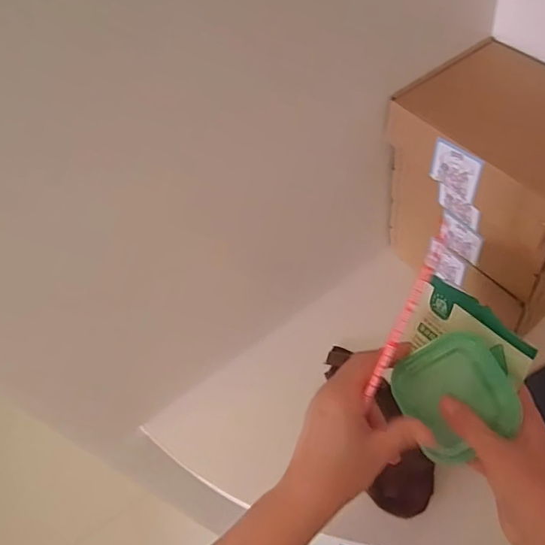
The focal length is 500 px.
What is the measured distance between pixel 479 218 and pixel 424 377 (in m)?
0.165

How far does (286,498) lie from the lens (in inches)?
15.44

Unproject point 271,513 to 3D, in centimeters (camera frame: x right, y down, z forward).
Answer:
(0.2, 17.1, 39.0)

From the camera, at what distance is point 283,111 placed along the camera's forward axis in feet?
3.449

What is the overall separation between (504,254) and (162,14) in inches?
28.02

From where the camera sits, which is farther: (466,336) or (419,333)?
(419,333)

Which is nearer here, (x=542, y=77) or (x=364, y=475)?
(x=364, y=475)

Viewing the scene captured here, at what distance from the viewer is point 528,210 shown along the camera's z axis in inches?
15.35

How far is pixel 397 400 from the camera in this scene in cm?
43.5

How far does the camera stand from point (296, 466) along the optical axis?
1.303ft

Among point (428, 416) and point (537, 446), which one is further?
point (428, 416)

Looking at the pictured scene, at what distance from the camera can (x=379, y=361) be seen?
0.382 meters

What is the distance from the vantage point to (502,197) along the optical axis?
0.408 metres

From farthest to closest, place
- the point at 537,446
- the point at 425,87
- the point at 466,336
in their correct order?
the point at 425,87
the point at 466,336
the point at 537,446

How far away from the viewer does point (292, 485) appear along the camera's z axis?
39.5cm

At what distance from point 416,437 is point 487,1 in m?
0.437

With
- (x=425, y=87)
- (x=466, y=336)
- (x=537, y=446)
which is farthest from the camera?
(x=425, y=87)

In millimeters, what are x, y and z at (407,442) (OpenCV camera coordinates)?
(100, 121, 371)

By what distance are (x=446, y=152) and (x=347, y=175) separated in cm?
64.1

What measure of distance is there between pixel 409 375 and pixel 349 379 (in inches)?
2.60

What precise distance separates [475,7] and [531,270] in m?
0.287

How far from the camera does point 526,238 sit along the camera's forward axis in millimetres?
410

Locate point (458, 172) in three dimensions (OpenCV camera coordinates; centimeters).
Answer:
(17.4, -9.2, 44.0)
